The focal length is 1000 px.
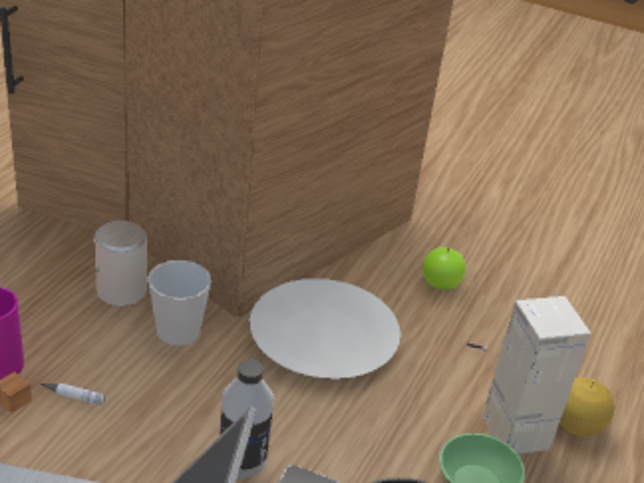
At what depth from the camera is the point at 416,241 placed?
1.703 metres

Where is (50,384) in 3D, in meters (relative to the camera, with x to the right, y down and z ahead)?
(-0.362, 0.191, 1.323)

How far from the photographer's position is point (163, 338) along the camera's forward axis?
1.429 meters

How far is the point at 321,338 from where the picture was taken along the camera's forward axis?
57.81 inches

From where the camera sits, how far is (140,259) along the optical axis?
1.449m

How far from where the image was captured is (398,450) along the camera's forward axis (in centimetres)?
131.1

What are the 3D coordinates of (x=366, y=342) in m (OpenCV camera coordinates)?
(0.066, 0.149, 1.472)

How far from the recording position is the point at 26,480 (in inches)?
46.88

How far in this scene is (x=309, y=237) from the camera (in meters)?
1.534

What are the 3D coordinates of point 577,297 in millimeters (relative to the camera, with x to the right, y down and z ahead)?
(413, 90, 1624)

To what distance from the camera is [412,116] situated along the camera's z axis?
1593mm

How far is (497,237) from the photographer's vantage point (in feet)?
5.705
